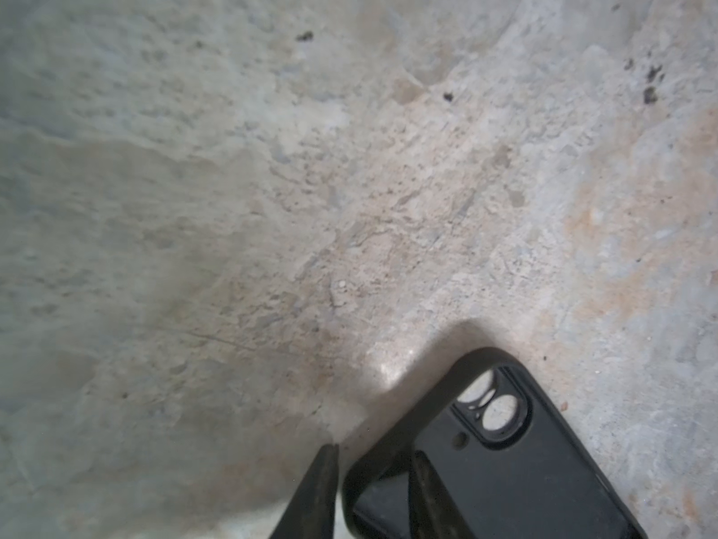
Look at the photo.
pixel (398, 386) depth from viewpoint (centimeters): 9.5
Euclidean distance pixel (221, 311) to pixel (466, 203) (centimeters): 7.5
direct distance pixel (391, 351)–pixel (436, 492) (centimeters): 3.7
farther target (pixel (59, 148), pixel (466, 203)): pixel (466, 203)
